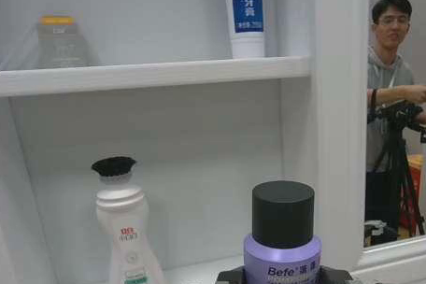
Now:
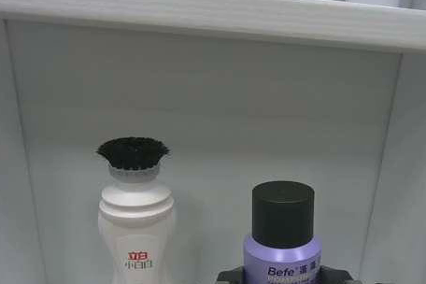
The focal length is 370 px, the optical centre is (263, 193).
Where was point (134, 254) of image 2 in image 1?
[124, 230]
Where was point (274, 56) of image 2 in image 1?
[195, 92]
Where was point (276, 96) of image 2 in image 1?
[202, 118]
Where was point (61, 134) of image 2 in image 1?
[56, 167]
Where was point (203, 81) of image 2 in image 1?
[150, 115]
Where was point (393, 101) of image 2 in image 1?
[282, 108]
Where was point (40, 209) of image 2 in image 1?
[47, 223]
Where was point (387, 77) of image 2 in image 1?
[274, 93]
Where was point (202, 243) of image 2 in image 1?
[168, 229]
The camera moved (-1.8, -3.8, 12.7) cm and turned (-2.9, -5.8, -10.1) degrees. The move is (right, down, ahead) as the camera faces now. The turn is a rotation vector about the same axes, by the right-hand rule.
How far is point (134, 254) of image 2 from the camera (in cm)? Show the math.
Match in image 1: (124, 230)
Lens distortion: small
Corrected for the turn = (124, 230) rotated by (2.9, 5.8, 10.1) degrees = (163, 190)
Disparity in y = 190 - 254 = -64 px
Pixels from centre = 190 - 193 = -3 px
Depth = (focal length * move down - pixels from centre * move ahead) / disparity = (370 * (-3.8) - (-3) * 12.7) / (-64) = (-1406 - (-38.1)) / (-64) = -1367.9 / (-64) = 21.4 cm
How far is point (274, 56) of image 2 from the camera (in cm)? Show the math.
Match in image 1: (195, 92)
Lens distortion: small
Corrected for the turn = (195, 92) rotated by (2.9, 5.8, 10.1) degrees = (253, 66)
Disparity in x = 253 - 274 = -21 px
Pixels from centre = 253 - 263 = -10 px
Depth = (focal length * move right - pixels from centre * move ahead) / disparity = (370 * (-1.8) - (-10) * 12.7) / (-21) = (-666 - (-127)) / (-21) = -539 / (-21) = 25.7 cm
